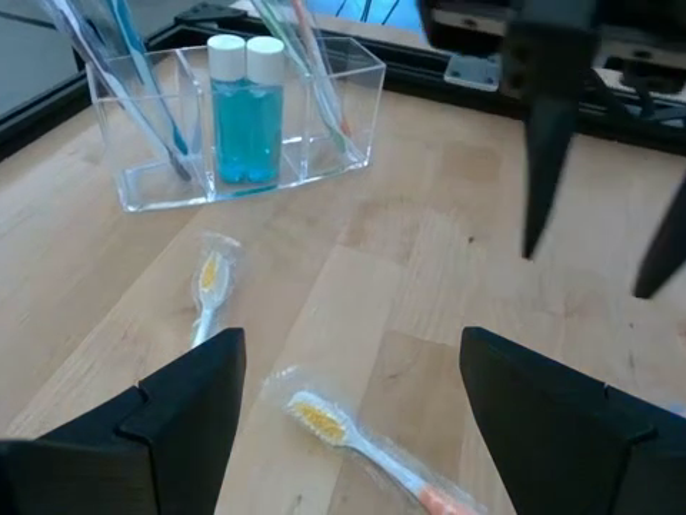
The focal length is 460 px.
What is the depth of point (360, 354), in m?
0.237
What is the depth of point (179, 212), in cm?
30.8
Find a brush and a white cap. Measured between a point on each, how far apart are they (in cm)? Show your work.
Brush: at (315, 412), depth ~ 20.1 cm
White cap: at (265, 47), depth ~ 27.5 cm
Offset in the image plane ~ 19.5 cm
Depth offset = 27.5 - 20.1 = 7.4 cm
Straight-line distance = sqrt(offset in the image plane**2 + depth offset**2) = sqrt(19.5**2 + 7.4**2) = 20.9 cm
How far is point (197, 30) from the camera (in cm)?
49.2
